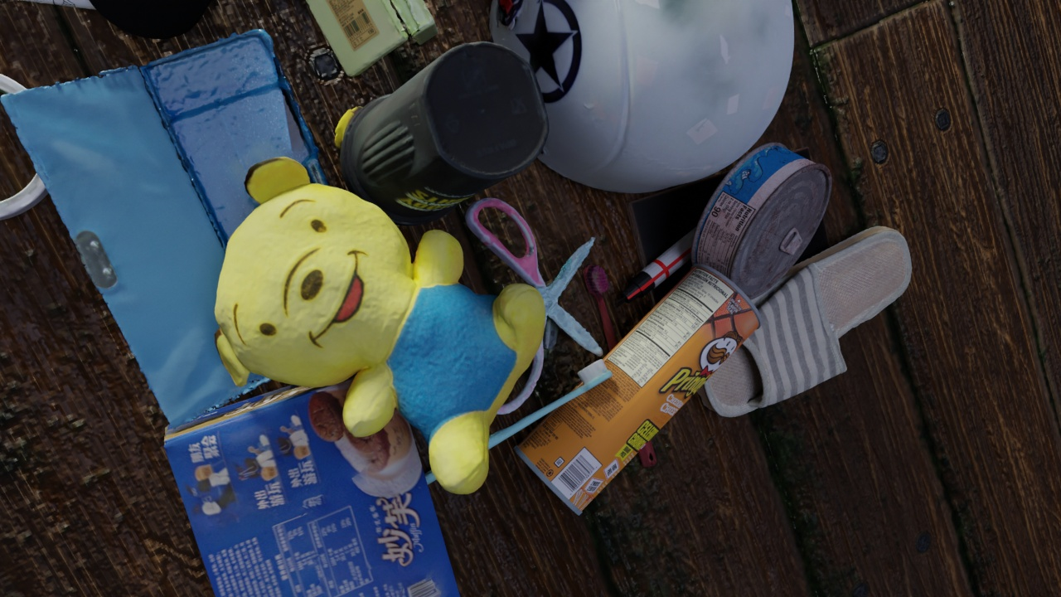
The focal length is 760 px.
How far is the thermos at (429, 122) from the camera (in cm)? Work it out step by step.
Edges: (348, 188), (534, 80)
Physical size across the view ≈ 13.8 cm
Apparent size = √((534 − 348)² + (188 − 80)²) = 215 px
Distance = focal length × physical size ÷ apparent size = 760 × 13.8 ÷ 215 = 48.8 cm
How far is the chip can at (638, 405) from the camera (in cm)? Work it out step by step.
Edges: (736, 287), (544, 484)
Physical size across the view ≈ 22.5 cm
Apparent size = √((736 − 544)² + (484 − 287)²) = 275 px
Distance = focal length × physical size ÷ apparent size = 760 × 22.5 ÷ 275 = 62.2 cm
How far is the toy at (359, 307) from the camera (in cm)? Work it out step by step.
Edges: (226, 245), (512, 389)
Physical size across the view ≈ 20.8 cm
Apparent size = √((512 − 226)² + (389 − 245)²) = 320 px
Distance = focal length × physical size ÷ apparent size = 760 × 20.8 ÷ 320 = 49.4 cm
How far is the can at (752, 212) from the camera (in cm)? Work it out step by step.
Edges: (822, 164), (746, 296)
Physical size across the view ≈ 13.0 cm
Apparent size = √((822 − 746)² + (296 − 164)²) = 152 px
Distance = focal length × physical size ÷ apparent size = 760 × 13.0 ÷ 152 = 65.0 cm
